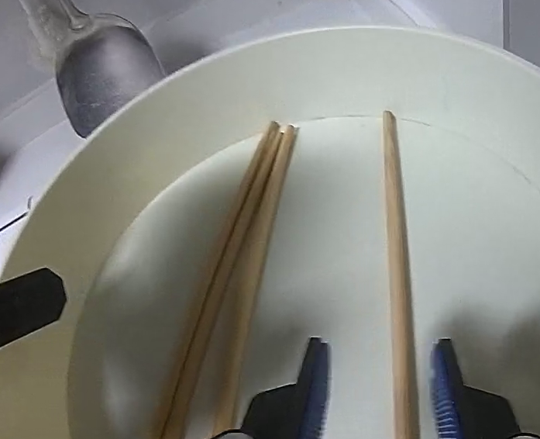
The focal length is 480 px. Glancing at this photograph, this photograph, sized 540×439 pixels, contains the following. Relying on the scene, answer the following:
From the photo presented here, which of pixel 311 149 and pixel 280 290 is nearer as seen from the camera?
pixel 280 290

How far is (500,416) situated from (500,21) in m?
0.181

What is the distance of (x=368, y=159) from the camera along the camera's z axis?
0.246m

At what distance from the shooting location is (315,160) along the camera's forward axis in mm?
259

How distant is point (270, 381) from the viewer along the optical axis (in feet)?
0.646

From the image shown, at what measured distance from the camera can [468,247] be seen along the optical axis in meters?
0.198

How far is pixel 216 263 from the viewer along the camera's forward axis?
0.789 ft

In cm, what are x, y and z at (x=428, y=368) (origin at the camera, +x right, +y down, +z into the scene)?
(6.1, 5.9, 17.4)

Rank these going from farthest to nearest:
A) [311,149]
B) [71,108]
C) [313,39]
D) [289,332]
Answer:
[71,108], [311,149], [313,39], [289,332]

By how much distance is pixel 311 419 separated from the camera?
0.093 m

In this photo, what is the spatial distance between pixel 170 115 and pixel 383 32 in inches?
4.99

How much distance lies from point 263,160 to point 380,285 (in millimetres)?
105

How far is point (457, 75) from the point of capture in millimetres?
211

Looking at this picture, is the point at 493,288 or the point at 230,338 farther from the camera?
the point at 230,338

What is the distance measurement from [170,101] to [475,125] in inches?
6.58

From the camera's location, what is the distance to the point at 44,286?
0.152m

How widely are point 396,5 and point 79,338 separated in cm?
30.0

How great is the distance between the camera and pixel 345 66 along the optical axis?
0.246m

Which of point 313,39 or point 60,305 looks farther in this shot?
point 313,39

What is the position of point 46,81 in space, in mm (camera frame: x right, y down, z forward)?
(-235, -140, 436)

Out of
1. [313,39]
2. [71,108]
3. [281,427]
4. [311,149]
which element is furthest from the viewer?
[71,108]

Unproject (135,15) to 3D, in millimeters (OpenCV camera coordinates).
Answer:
(-135, -190, 412)

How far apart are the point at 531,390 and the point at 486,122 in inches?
5.08
